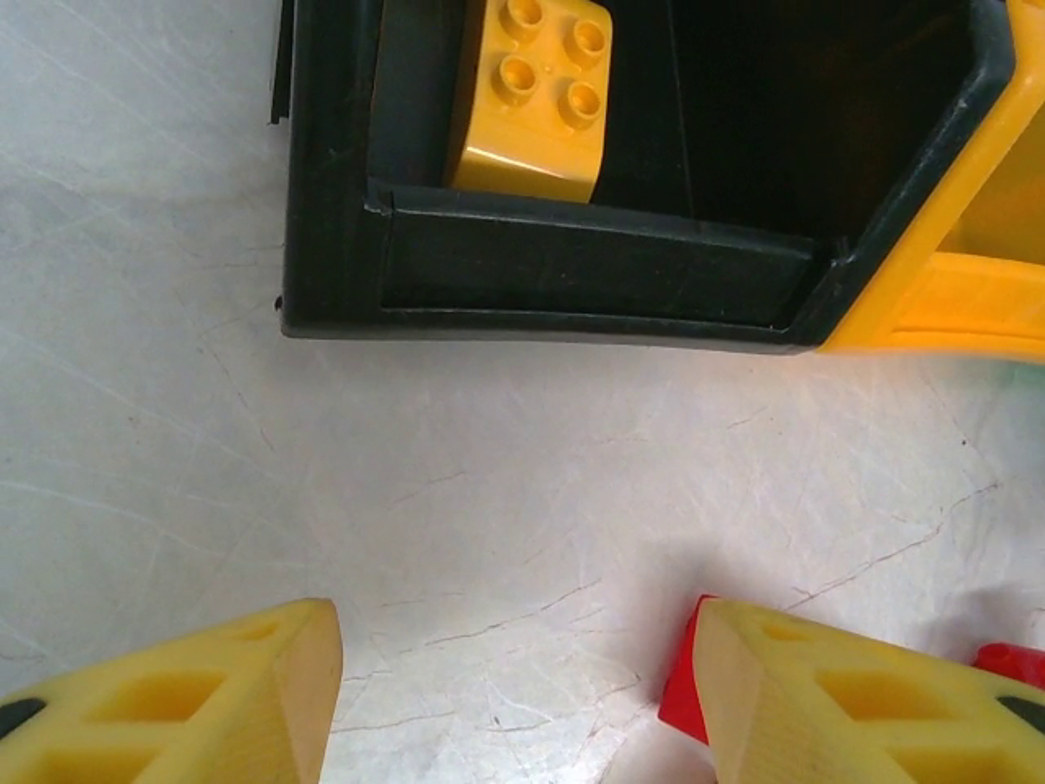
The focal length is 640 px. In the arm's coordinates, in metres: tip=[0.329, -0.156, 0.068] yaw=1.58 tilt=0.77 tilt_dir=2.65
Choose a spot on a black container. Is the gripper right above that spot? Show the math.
Black container: pixel (781, 131)
Going straight down, the gripper lands at: (419, 603)
Error right in the image ≈ 0.075 m
Error up in the image ≈ 0.108 m
Image right, in the arm's axes = (cos(yaw), sin(yaw)) = (cos(1.58), sin(1.58)) = (-0.009, 1.000)
Image up, in the arm's axes = (-sin(yaw), cos(yaw)) = (-1.000, -0.009)
Move = error right × image right + error up × image up = 0.075 × (-0.009, 1.000) + 0.108 × (-1.000, -0.009) = (-0.109, 0.074) m
Target = tip + move = (0.329, -0.156) + (-0.109, 0.074) = (0.220, -0.082) m
Length of the move = √((-0.109)² + 0.074²) = 0.132 m
Lined up (within 0.02 m)? 0.132 ≥ 0.02, so no
